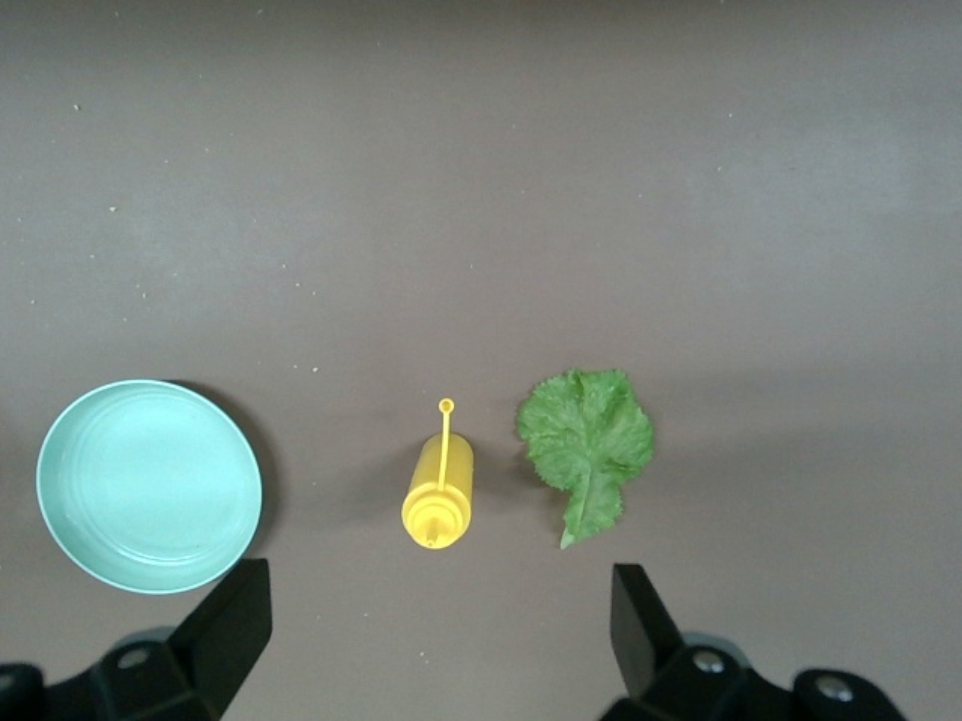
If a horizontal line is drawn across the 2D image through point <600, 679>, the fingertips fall above it.
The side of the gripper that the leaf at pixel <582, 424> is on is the right.
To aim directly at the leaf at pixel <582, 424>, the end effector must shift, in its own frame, down.
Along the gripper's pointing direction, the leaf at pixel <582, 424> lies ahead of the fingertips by 0.36 metres.
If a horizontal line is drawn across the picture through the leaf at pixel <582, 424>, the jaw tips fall below it.
